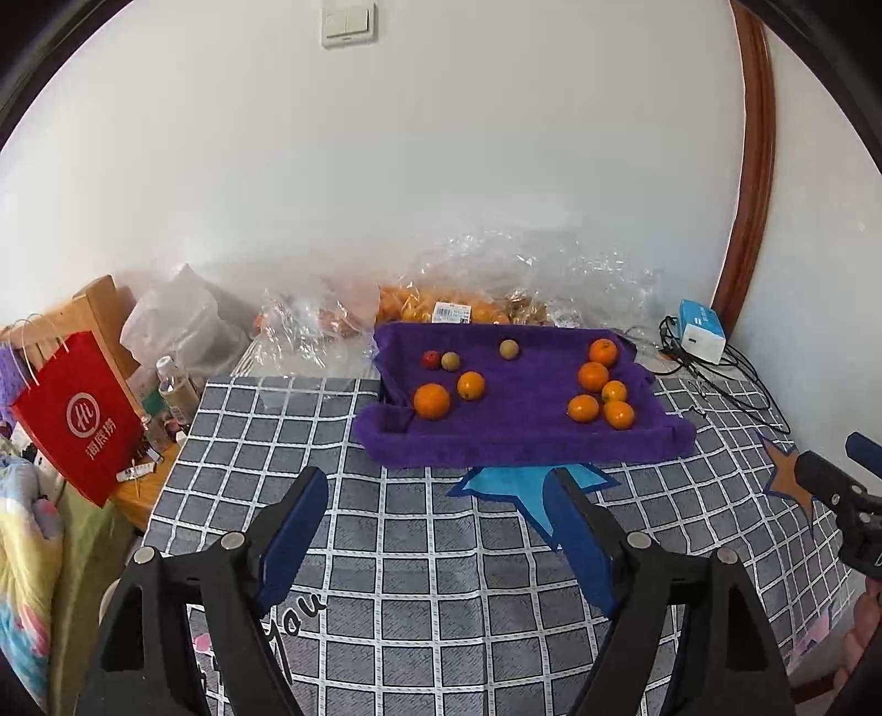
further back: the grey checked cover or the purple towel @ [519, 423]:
The purple towel.
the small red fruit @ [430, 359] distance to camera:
42.8 cm.
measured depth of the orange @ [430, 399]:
35.7 cm.
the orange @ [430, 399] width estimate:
4.0 cm.
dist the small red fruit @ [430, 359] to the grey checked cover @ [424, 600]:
28.6 cm.
